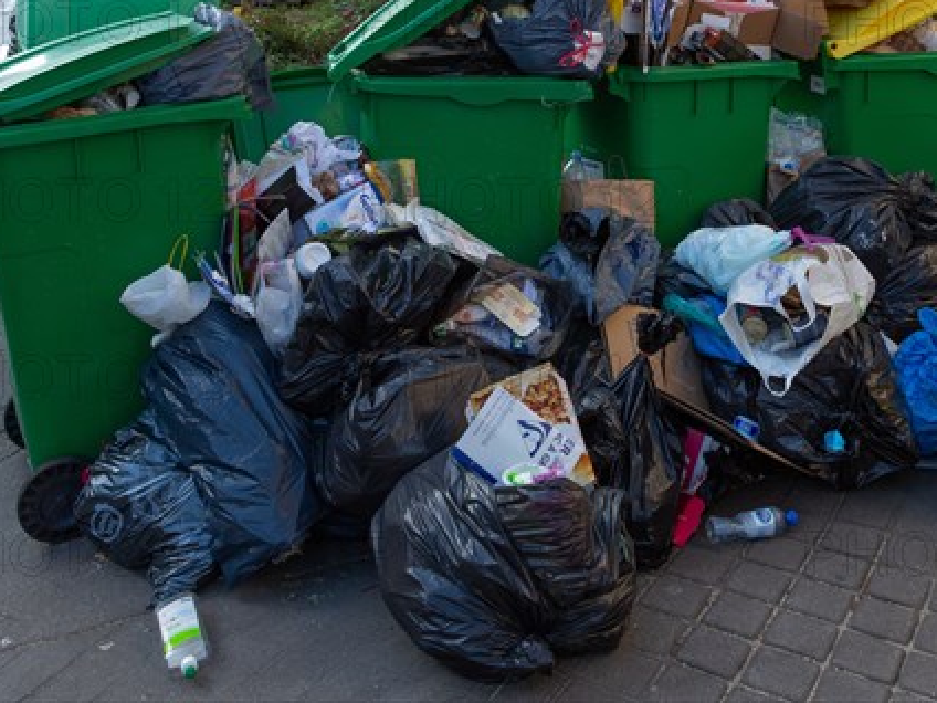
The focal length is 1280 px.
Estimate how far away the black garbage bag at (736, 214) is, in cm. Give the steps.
Endpoints: (700, 220), (771, 218)
Real size: about 25.0 cm
Size in pixels = sqrt((771 - 700)^2 + (220 - 218)^2) = 71 px
Depth = focal length * real size / size in pixels = 1280 * 25.0 / 71 = 450.7 cm
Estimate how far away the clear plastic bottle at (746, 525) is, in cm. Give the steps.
Endpoints: (705, 533), (799, 517)
Real size: about 25.9 cm
Size in pixels = sqrt((799 - 705)^2 + (533 - 517)^2) = 95 px
Depth = focal length * real size / size in pixels = 1280 * 25.9 / 95 = 349.0 cm
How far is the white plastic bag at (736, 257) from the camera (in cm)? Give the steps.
Endpoints: (712, 290), (789, 231)
Real size: about 30.4 cm
Size in pixels = sqrt((789 - 712)^2 + (290 - 231)^2) = 97 px
Depth = focal length * real size / size in pixels = 1280 * 30.4 / 97 = 401.2 cm
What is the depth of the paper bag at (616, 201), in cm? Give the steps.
Endpoints: (561, 189), (655, 206)
Real size: about 31.8 cm
Size in pixels = sqrt((655 - 561)^2 + (206 - 189)^2) = 96 px
Depth = focal length * real size / size in pixels = 1280 * 31.8 / 96 = 424.0 cm
